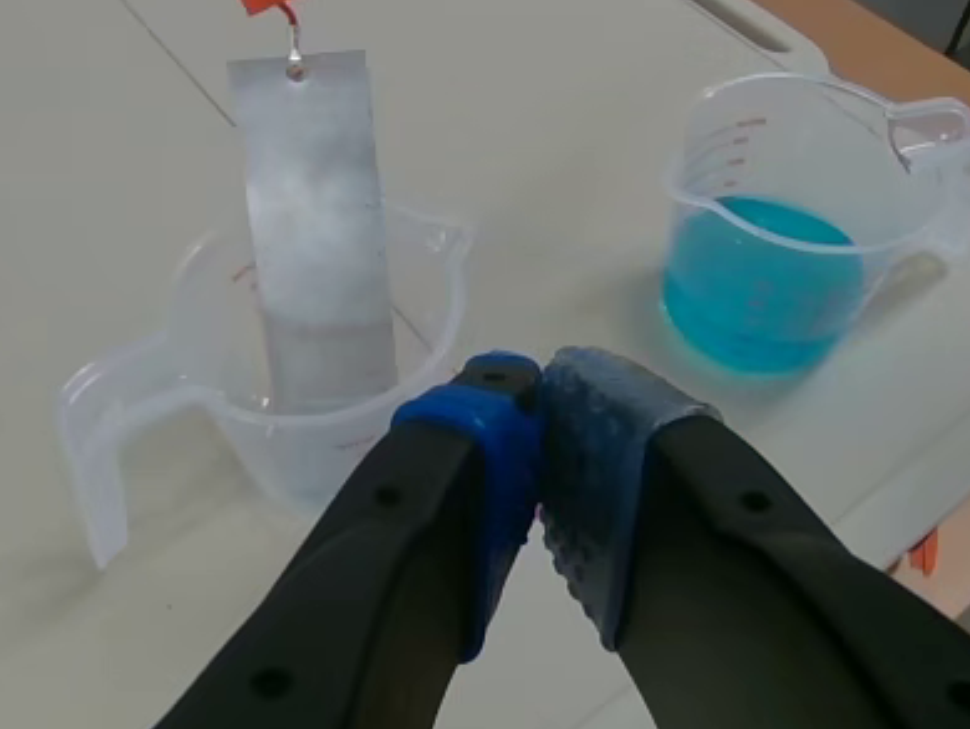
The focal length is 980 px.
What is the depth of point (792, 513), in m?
0.09
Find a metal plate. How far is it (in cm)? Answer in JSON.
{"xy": [317, 255], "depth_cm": 32.7}
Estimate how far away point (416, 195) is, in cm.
45.5
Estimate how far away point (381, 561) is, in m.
0.08
